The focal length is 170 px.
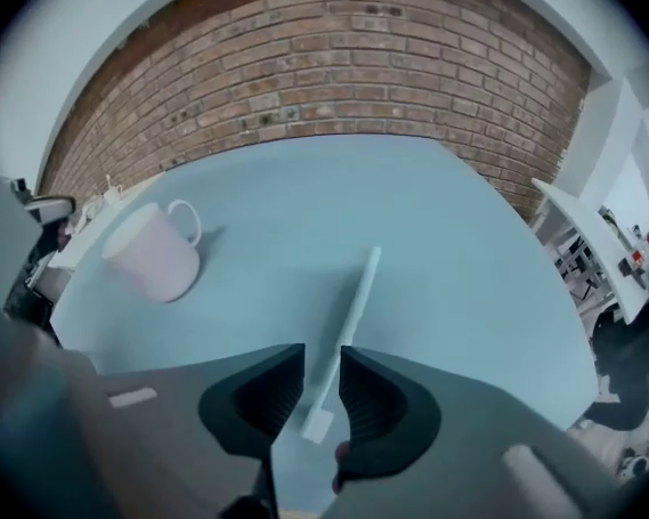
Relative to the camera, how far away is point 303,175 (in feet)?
1.052

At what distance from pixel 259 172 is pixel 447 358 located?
0.449m

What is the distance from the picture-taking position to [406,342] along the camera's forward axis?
0.392ft

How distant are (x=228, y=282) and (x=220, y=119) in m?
0.700

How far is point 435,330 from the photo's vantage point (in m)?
0.122

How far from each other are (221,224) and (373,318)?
249mm

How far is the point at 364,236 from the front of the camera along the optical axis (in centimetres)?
19.6

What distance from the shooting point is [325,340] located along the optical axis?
0.127 meters

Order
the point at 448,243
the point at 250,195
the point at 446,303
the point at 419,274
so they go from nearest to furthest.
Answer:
1. the point at 446,303
2. the point at 419,274
3. the point at 448,243
4. the point at 250,195

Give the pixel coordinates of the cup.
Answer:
(151,253)

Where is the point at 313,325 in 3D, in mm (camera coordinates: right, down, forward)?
(-9, 54, 136)

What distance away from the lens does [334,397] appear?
10.0cm

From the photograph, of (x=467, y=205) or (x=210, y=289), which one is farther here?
(x=467, y=205)

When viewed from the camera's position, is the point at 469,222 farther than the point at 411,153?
No

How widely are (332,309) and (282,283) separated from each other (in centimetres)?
5.6

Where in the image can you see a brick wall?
[331,64]

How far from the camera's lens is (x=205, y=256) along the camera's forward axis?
0.200 meters

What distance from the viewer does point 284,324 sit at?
0.453ft

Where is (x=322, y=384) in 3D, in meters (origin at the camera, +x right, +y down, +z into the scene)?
(-0.001, 0.089, 0.106)

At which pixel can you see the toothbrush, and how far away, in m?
(356, 314), 0.138 m
